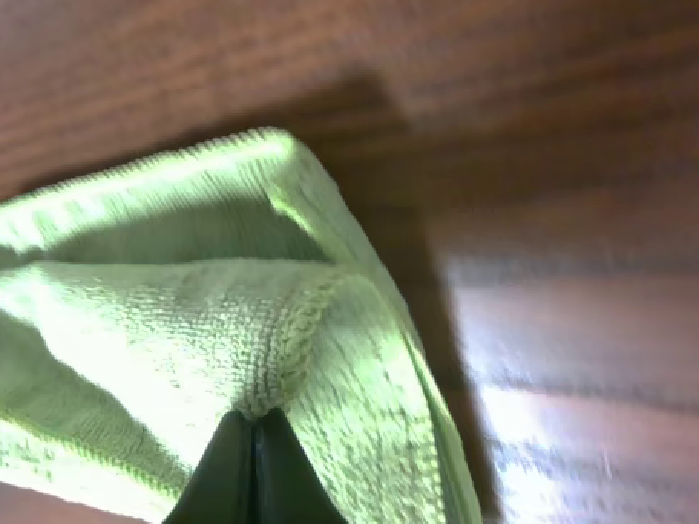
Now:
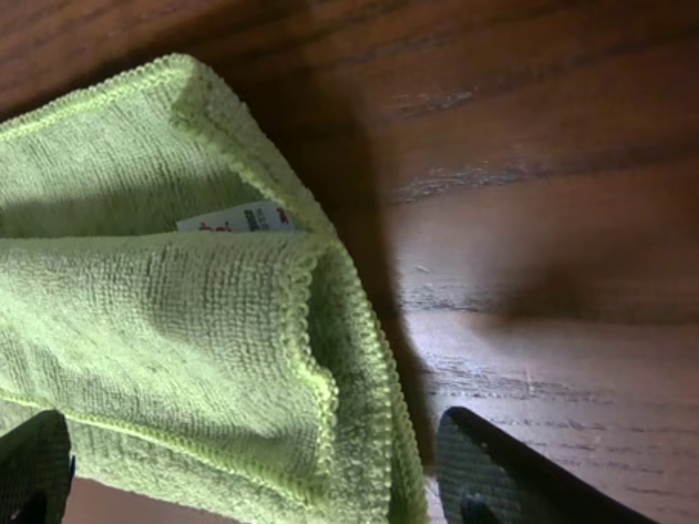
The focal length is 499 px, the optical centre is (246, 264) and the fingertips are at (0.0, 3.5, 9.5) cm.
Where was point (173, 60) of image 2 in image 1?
[272, 135]
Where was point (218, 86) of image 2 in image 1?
[313, 164]
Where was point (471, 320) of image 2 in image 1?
[548, 399]
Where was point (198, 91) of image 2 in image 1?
[295, 168]
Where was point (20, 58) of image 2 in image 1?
[110, 121]
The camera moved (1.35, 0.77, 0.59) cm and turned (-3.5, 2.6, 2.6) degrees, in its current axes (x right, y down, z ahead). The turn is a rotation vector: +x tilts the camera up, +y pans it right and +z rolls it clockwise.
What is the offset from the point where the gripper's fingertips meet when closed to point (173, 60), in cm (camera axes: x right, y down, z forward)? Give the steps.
Match in image 1: (272, 135)
Lens distortion: small
With the camera's turn undone = (272, 135) rotated by (3.5, -2.6, -2.6) degrees = (243, 102)
Disparity in x = 243 - 173 = 70 px
Pixels from centre = 243 - 246 = -3 px
Depth = (focal length * move right - pixels from centre * move ahead) / disparity = (499 * 1.35 - (-3) * 0.59) / 70 = (673.65 - (-1.77)) / 70 = 675.42 / 70 = 9.6 cm
Right of the camera = (x - centre x) * depth / focal length = (173 - 246) * 9.6 / 499 = -1.4 cm
Down from the camera = (y - centre y) * depth / focal length = (60 - 264) * 9.6 / 499 = -3.9 cm
Offset = (right, down, depth) - fingertips = (-1.4, -3.9, 9.6) - (0.0, 3.5, 9.5) = (-1.4, -7.4, 0.1) cm
Between the fingers? no
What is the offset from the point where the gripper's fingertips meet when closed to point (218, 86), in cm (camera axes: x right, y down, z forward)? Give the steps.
Match in image 1: (313, 164)
Lens distortion: small
With the camera's turn undone = (313, 164) rotated by (3.5, -2.6, -2.6) degrees = (286, 130)
Disparity in x = 286 - 218 = 68 px
Pixels from centre = 286 - 246 = 40 px
Depth = (focal length * move right - pixels from centre * move ahead) / disparity = (499 * 1.35 - 40 * 0.59) / 68 = (673.65 - 23.6) / 68 = 650.05 / 68 = 9.6 cm
Right of the camera = (x - centre x) * depth / focal length = (218 - 246) * 9.6 / 499 = -0.5 cm
Down from the camera = (y - centre y) * depth / focal length = (86 - 264) * 9.6 / 499 = -3.4 cm
Offset = (right, down, depth) - fingertips = (-0.5, -3.4, 9.6) - (0.0, 3.5, 9.5) = (-0.5, -6.9, 0.1) cm
Between the fingers? no
